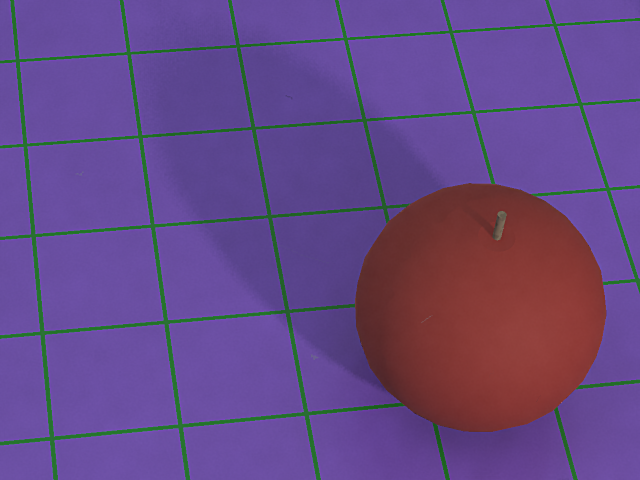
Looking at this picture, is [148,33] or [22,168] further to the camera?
[148,33]

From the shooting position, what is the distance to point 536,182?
0.649 metres

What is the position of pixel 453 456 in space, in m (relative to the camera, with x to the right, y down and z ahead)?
(0.040, 0.065, 0.580)

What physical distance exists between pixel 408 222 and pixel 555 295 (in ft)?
0.158

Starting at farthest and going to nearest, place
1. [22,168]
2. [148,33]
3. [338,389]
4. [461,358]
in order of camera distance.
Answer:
[148,33] → [22,168] → [338,389] → [461,358]

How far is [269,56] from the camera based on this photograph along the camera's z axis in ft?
2.214

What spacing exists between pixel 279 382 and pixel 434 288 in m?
0.075

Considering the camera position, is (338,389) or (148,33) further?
(148,33)

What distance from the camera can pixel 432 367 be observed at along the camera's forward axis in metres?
0.543

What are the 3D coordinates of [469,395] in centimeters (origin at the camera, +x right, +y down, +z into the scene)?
(4.2, 4.4, 54.4)

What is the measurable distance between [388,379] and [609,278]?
104 mm

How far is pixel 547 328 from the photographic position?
1.771 feet

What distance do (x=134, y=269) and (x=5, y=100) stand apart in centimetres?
8.4

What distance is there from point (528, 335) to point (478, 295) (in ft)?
0.059

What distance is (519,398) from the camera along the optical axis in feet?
1.793

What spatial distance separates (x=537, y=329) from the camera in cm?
53.8

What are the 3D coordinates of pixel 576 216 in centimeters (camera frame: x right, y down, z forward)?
(8.5, -0.8, 64.1)

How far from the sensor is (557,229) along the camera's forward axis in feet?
1.818

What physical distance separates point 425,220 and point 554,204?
0.334 feet

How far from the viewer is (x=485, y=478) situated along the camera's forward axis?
57.6cm

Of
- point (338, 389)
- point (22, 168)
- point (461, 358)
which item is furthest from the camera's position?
point (22, 168)

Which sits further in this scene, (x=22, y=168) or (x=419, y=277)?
(x=22, y=168)

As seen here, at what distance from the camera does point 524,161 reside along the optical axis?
65.4 cm
